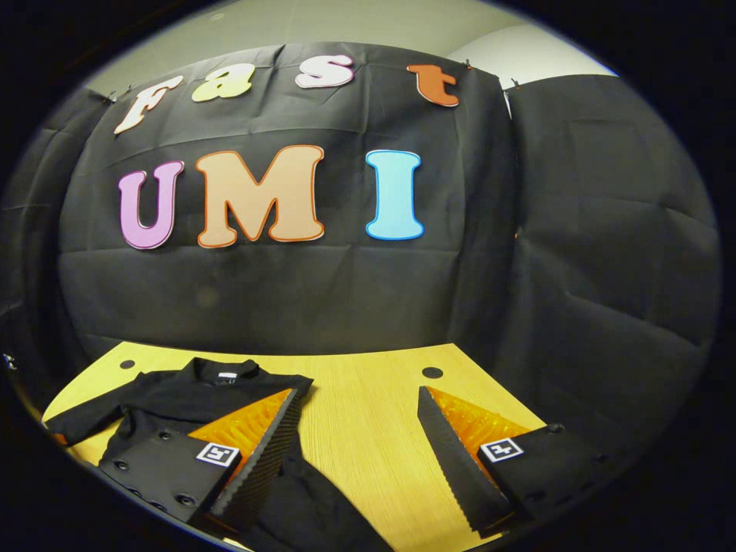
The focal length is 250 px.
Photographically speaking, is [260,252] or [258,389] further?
[260,252]

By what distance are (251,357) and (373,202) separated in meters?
0.578

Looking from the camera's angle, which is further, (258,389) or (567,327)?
(567,327)

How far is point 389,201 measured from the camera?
26.32 inches

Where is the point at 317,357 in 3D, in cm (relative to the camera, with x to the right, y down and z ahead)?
(-13.2, 24.1, 62.5)

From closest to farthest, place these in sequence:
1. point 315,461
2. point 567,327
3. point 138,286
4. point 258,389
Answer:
point 315,461
point 258,389
point 138,286
point 567,327

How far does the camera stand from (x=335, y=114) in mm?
596

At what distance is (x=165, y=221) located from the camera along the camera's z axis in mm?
539

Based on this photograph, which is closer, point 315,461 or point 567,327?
point 315,461

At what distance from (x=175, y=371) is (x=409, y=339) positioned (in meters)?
0.660

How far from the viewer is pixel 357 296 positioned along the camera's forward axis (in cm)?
68.5

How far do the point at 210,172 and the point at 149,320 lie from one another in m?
0.540

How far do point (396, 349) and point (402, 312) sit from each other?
132 millimetres

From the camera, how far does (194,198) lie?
55.0 cm

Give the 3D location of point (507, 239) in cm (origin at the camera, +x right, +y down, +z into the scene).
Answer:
(49.4, -15.7, 79.4)

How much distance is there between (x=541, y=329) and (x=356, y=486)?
825 mm

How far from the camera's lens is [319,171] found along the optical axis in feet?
2.014

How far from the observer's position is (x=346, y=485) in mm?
216

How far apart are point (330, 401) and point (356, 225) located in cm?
48.5

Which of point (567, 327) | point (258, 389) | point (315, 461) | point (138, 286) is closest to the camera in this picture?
point (315, 461)

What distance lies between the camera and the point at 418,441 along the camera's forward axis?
31.3 centimetres

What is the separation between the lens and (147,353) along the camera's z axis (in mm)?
483

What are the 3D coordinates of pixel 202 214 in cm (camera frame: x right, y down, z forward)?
(-44.2, -20.4, 56.2)
